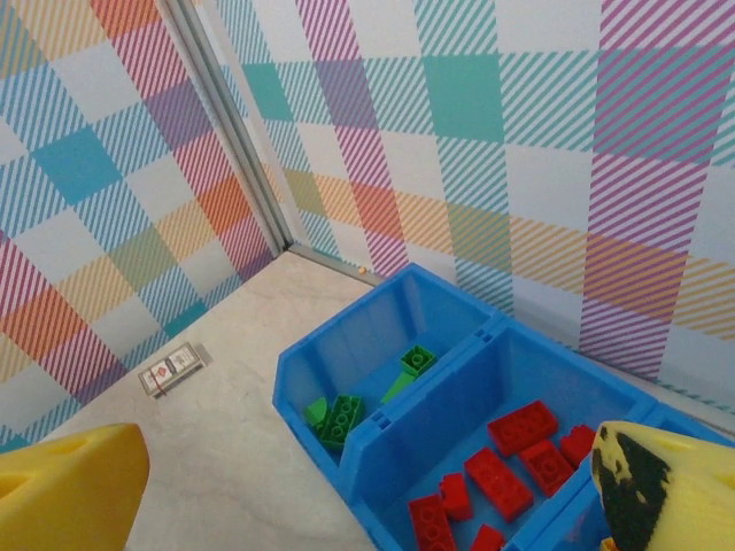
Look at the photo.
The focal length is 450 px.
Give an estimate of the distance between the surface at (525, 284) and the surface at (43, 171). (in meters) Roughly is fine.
0.67 m
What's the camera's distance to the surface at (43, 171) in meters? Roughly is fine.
0.63 m
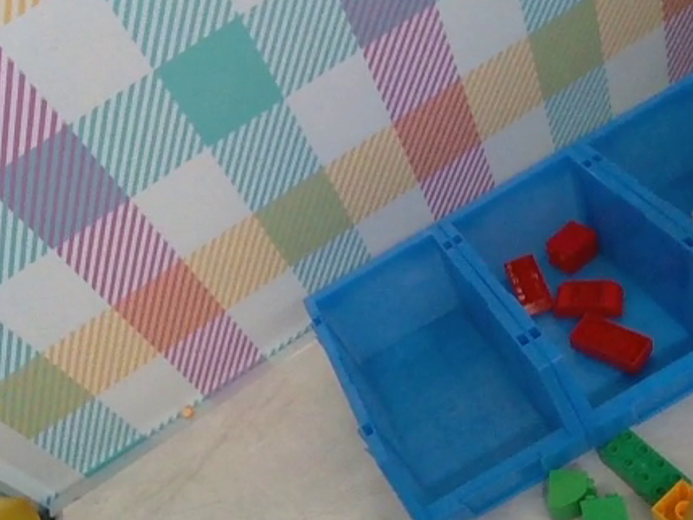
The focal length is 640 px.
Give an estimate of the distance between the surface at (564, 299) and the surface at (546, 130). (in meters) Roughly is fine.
0.25 m
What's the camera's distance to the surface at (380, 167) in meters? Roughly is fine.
0.70 m
